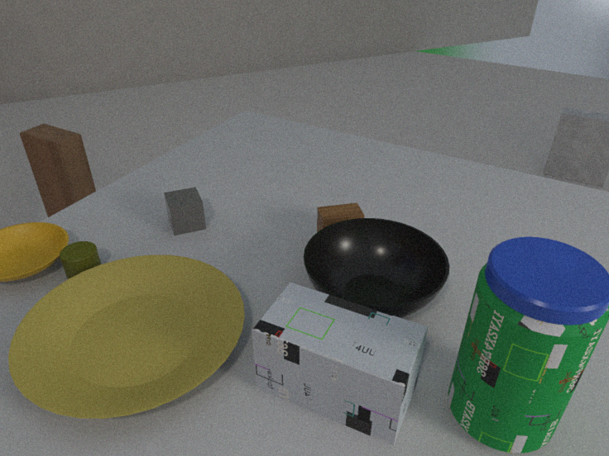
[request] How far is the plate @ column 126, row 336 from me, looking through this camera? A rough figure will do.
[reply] approx. 19in
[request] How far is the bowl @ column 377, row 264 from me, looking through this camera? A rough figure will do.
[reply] approx. 22in
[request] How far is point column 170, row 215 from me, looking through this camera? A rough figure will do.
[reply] approx. 24in
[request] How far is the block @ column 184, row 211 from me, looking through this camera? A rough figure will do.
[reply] approx. 24in
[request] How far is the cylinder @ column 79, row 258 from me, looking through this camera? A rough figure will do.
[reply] approx. 21in
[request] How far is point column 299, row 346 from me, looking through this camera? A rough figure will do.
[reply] approx. 15in
